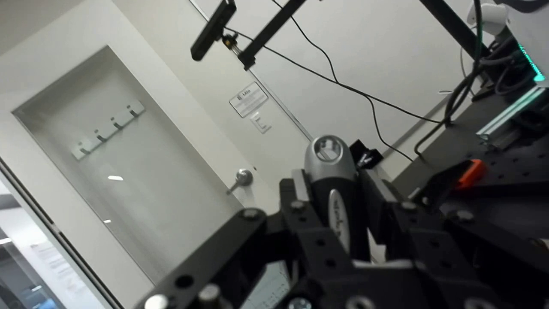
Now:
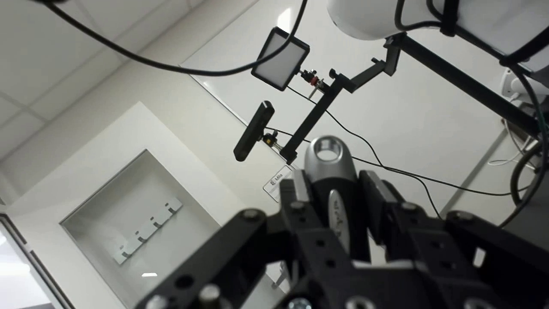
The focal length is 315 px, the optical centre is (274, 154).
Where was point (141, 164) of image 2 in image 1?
[102, 61]
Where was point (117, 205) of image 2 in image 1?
[75, 101]
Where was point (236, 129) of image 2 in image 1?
hidden
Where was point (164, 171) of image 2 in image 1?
[127, 71]
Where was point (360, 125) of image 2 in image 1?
[337, 50]
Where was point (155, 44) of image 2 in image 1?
out of view
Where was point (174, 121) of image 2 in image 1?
[140, 18]
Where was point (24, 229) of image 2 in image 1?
out of view
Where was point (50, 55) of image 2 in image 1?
out of view
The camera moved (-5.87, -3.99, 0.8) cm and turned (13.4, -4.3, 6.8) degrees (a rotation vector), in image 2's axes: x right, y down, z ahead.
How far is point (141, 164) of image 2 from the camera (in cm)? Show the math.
In image 1: (102, 61)
Lens distortion: small
Corrected for the turn = (102, 61) rotated by (-13.4, 4.3, -6.8) degrees = (132, 157)
Shift in x = 132 - 141 = -9 px, too small to triangulate
Depth by eye ≈ 177.0 cm
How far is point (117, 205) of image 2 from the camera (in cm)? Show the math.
In image 1: (75, 101)
Lens distortion: small
Corrected for the turn = (75, 101) rotated by (-13.4, 4.3, -6.8) degrees = (107, 197)
Shift in x = 107 - 117 = -10 px
Pixels from centre = 107 - 274 = -167 px
Depth = (focal length · move right - pixels from centre · move ahead) / shift = (315 · (-5.87) - (-167) · 0.8) / (-10) = (-1849.05 - (-133.6)) / (-10) = -1715.45 / (-10) = 171.5 cm
